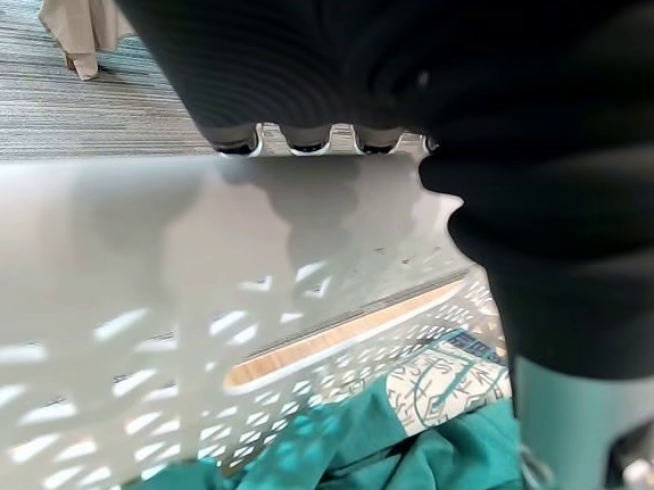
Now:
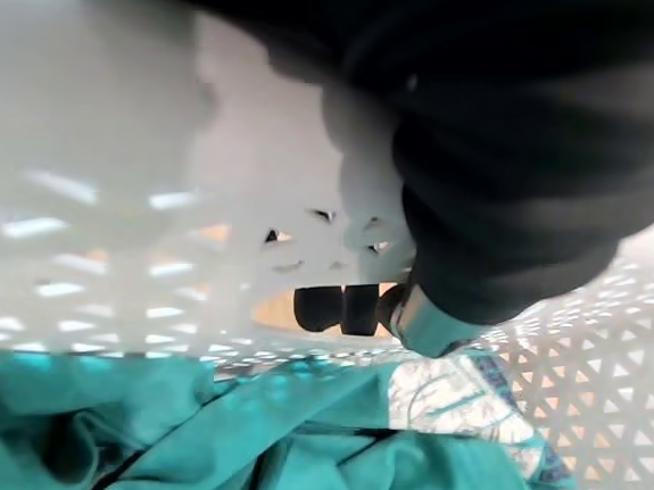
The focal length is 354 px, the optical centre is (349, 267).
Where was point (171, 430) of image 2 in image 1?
out of view
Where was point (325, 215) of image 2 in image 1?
moved
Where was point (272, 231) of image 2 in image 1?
moved
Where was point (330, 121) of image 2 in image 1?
moved
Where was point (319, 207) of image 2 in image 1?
moved
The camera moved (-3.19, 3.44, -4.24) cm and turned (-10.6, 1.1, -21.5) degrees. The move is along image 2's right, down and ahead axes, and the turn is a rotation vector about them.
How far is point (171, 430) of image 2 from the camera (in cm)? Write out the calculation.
Match in image 1: out of view, so can't triangulate
Depth ~ 13.8 cm
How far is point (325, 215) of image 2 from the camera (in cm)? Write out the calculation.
Match in image 1: it moved, so can't triangulate
Depth ~ 6.7 cm
